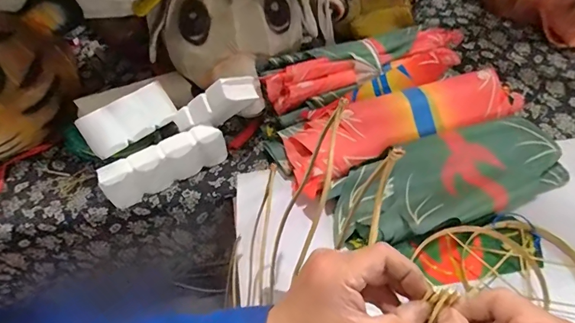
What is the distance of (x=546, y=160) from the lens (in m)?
0.876

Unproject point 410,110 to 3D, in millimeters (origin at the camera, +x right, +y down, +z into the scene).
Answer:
(277, -115, 905)

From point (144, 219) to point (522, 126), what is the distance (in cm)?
89.5

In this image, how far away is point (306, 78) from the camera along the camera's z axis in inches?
36.54

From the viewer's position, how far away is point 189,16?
93.7 centimetres

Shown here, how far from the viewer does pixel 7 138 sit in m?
0.934

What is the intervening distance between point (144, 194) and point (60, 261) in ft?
1.156

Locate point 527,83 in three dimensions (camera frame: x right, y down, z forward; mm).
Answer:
(669, -217, 1119)

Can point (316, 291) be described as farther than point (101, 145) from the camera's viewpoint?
No

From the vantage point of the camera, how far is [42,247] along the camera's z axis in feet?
3.216

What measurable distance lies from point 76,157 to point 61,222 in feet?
0.568

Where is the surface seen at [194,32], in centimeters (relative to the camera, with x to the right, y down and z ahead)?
(-21.4, -29.8, 92.5)

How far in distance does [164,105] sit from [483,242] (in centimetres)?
79.8

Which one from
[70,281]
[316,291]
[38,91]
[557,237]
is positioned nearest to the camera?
[316,291]

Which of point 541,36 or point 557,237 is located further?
point 541,36

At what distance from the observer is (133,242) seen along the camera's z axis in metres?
1.023

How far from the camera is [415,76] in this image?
96.7 centimetres

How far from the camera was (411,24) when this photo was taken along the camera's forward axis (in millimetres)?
1078

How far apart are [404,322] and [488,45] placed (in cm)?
119.5

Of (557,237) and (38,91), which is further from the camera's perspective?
(38,91)

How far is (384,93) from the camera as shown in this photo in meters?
0.965

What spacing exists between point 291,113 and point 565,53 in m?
0.880

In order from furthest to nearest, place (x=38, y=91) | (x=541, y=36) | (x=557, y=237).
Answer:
1. (x=541, y=36)
2. (x=38, y=91)
3. (x=557, y=237)
